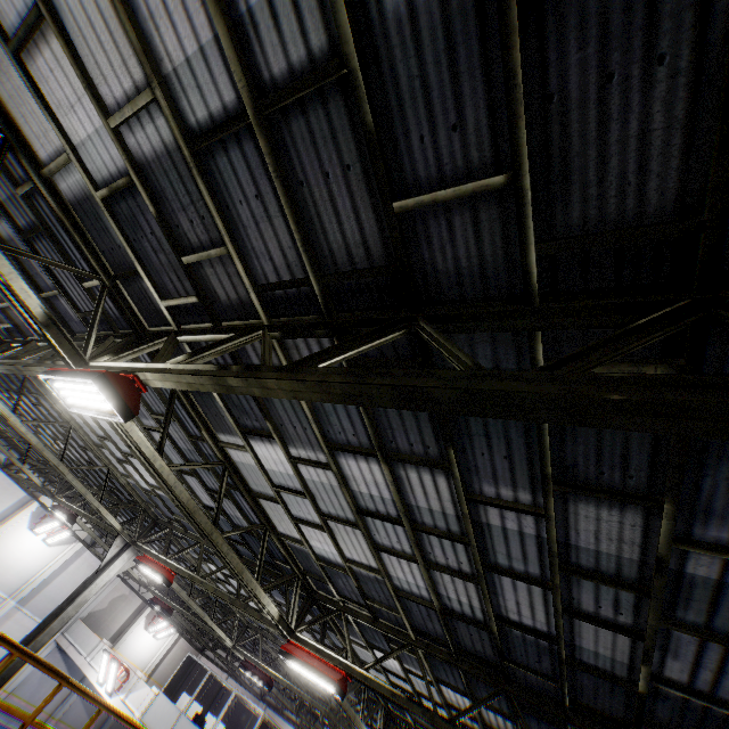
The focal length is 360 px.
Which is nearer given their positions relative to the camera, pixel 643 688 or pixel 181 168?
pixel 181 168

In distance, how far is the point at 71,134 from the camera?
4.14 metres

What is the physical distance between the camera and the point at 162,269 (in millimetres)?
4758

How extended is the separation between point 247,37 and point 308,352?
2.79 metres

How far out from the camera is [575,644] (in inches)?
200

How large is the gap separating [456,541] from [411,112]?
487 cm

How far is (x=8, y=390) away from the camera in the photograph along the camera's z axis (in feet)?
43.5

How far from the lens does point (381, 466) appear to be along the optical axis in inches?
193

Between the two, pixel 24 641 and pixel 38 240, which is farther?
pixel 24 641

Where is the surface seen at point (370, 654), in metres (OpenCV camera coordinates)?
(0.18, 8.22, 10.34)

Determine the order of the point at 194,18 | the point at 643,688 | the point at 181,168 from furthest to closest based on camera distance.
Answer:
1. the point at 643,688
2. the point at 181,168
3. the point at 194,18

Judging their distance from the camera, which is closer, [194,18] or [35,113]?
[194,18]

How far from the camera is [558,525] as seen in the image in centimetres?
394

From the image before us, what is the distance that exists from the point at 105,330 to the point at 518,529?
24.3ft

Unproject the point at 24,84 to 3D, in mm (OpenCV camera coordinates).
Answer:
(-3775, -3105, 4047)

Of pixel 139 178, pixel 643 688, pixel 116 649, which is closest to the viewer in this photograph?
pixel 139 178

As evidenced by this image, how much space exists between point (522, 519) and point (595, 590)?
124 centimetres

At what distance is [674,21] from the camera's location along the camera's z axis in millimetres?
1718

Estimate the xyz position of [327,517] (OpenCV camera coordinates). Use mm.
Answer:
(-655, 2712, 6453)

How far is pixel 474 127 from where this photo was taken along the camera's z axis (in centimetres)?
232

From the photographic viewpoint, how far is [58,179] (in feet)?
15.5

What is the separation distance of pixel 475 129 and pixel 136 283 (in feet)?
16.3

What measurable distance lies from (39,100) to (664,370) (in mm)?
6491
